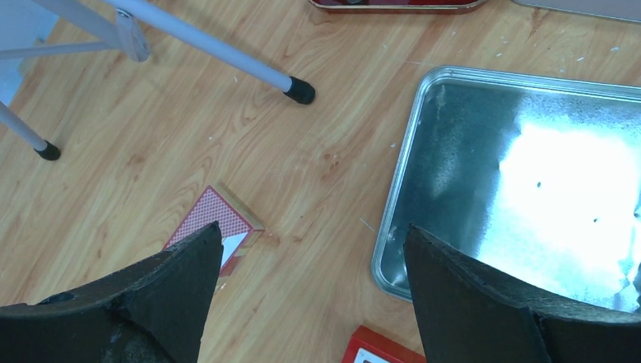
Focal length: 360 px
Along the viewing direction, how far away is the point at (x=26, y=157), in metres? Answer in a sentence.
The point at (x=26, y=157) has a depth from the camera of 0.450 m.

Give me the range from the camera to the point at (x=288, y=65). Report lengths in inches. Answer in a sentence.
The camera is separated from the point at (x=288, y=65) by 13.5 in.

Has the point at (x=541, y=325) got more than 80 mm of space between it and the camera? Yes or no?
No

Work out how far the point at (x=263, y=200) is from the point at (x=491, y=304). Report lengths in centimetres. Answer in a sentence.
The segment joining the point at (x=263, y=200) and the point at (x=491, y=304) has a length of 27.1 cm.

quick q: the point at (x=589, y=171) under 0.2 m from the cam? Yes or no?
No

